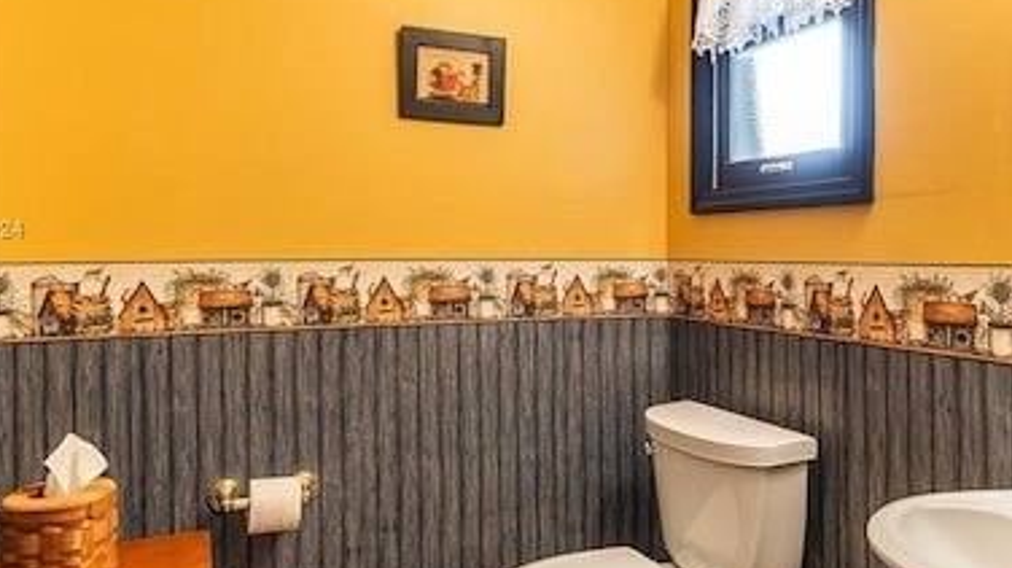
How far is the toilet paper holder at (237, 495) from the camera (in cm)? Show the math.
Opposite edges: (206, 498), (318, 487)
Actual size ~ 25.7 cm
Apparent size = sqrt((318 - 206)**2 + (498 - 487)**2) = 113 px
Focal length ~ 760 px
Depth = focal length * actual size / apparent size = 760 * 25.7 / 113 = 172.8 cm
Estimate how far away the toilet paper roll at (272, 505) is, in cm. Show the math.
Opposite edges: (275, 476), (275, 534)
Actual size ~ 12.9 cm
Apparent size = 534 - 476 = 58 px
Depth = focal length * actual size / apparent size = 760 * 12.9 / 58 = 169.0 cm
